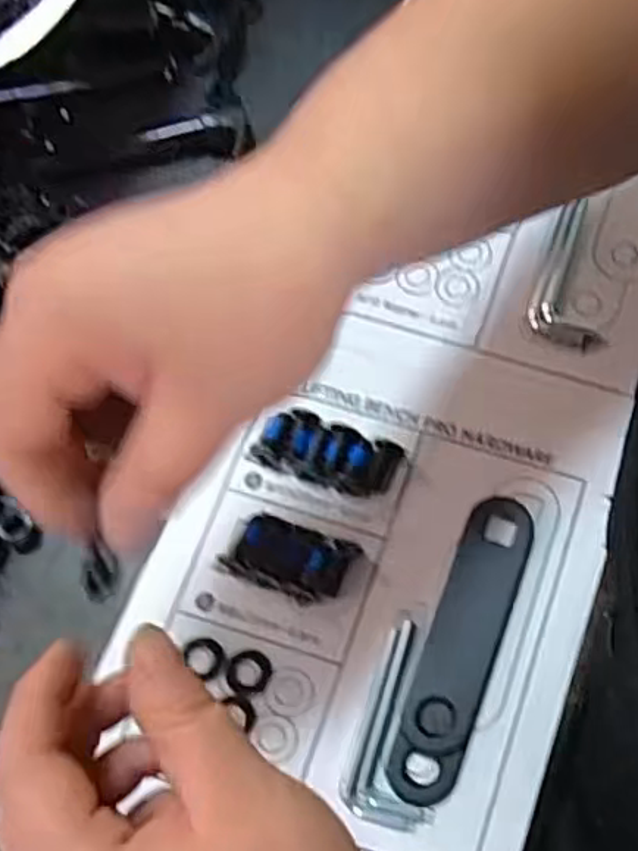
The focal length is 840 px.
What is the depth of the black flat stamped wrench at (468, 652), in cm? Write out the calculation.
Edges: (510, 498), (409, 804)
True size across the view ~ 13.7 cm
Size in pixels = sqrt((510 - 409)**2 + (804 - 498)**2) = 322 px
Distance = focal length * true size / size in pixels = 840 * 13.7 / 322 = 35.7 cm
